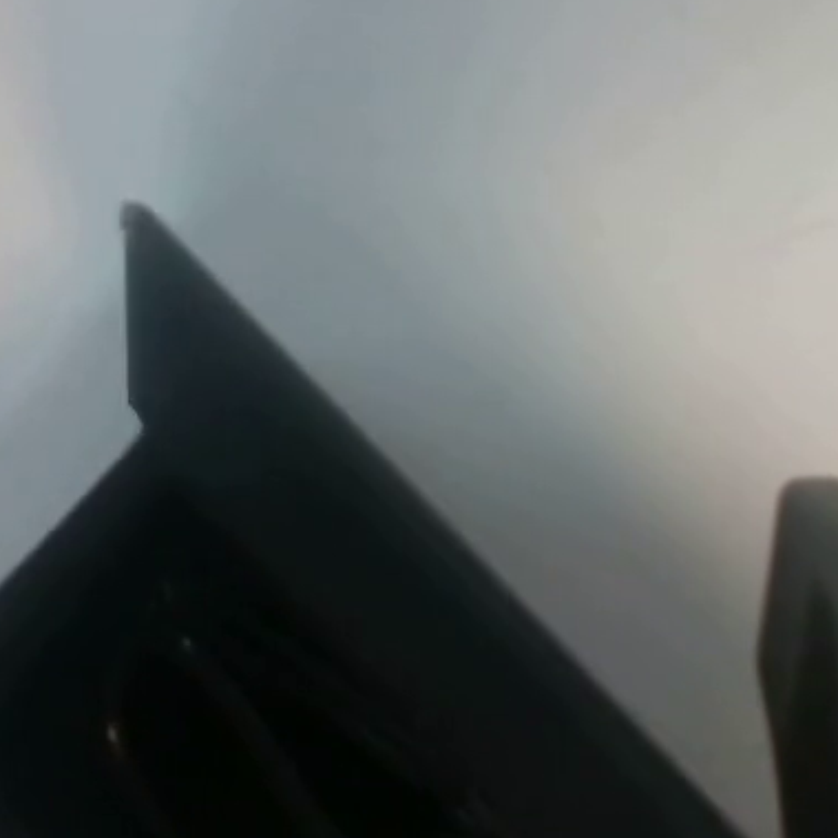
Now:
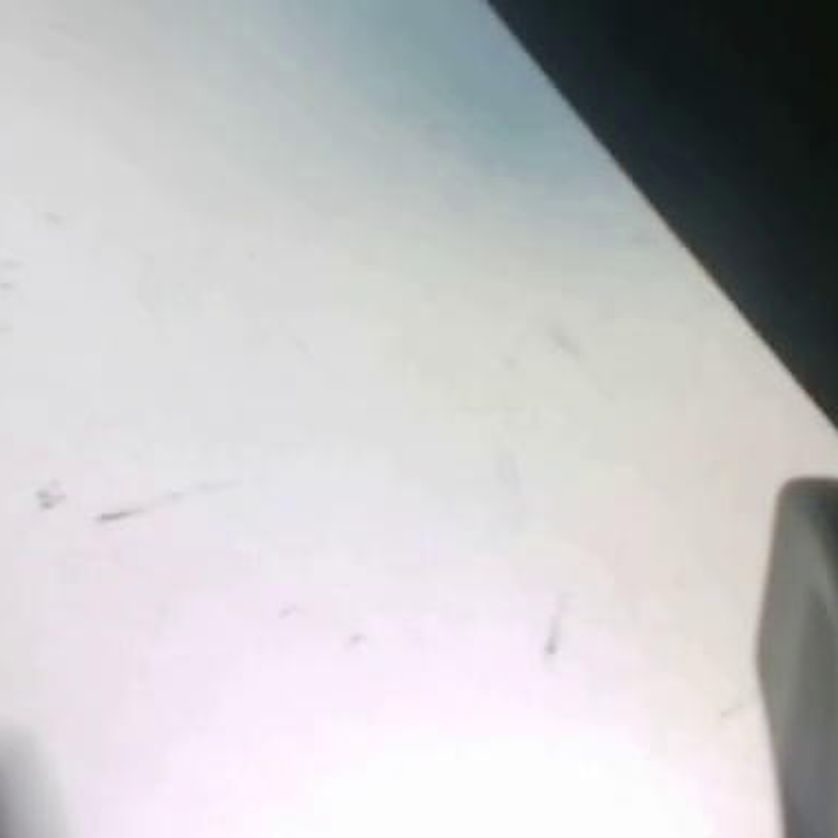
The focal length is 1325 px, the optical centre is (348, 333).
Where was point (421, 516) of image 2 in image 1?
out of view
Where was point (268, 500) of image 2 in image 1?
out of view
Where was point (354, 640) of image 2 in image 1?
out of view
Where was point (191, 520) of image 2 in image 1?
out of view
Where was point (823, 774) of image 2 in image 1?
on the gripper
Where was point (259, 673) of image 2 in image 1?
out of view
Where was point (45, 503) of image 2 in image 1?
out of view
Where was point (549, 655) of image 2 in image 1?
out of view
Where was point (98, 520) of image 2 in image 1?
out of view
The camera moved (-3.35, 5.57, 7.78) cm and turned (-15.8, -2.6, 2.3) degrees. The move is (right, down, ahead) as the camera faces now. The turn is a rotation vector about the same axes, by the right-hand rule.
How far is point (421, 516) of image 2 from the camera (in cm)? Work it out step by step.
Same point in image 1: out of view, so can't triangulate
Depth ≈ 18.4 cm
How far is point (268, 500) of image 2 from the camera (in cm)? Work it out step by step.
Same point in image 1: out of view, so can't triangulate
Depth ≈ 19.1 cm
